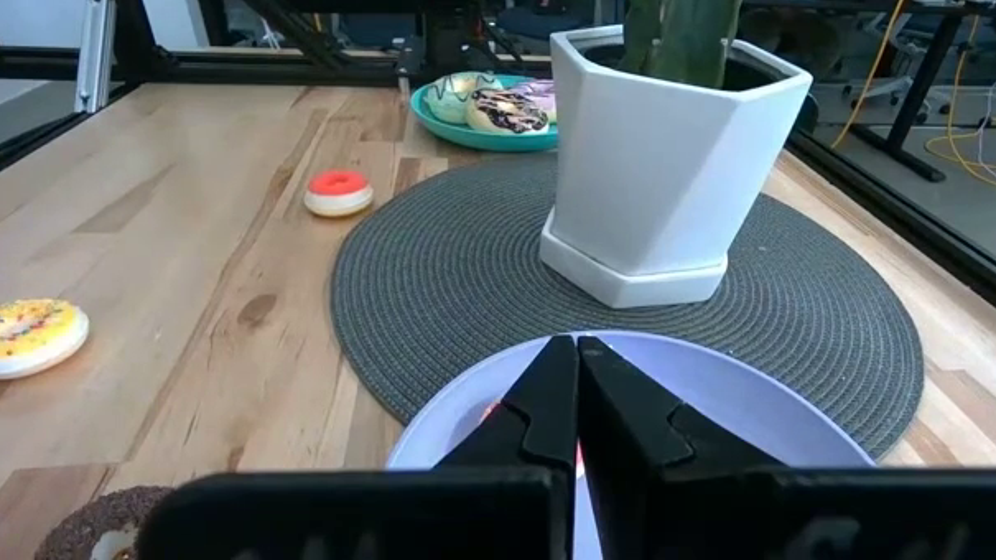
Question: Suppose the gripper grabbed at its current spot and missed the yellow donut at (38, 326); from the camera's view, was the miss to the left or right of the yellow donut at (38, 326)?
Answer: Right.

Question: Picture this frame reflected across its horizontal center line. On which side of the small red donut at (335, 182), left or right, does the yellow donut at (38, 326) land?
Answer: Left.

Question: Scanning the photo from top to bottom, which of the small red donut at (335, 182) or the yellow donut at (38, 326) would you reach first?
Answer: The small red donut.

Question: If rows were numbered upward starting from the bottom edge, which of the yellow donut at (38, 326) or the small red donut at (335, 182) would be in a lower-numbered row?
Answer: The yellow donut.

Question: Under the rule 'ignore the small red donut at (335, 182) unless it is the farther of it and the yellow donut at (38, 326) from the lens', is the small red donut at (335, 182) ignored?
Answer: No.

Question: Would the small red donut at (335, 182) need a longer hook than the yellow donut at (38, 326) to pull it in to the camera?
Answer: Yes.

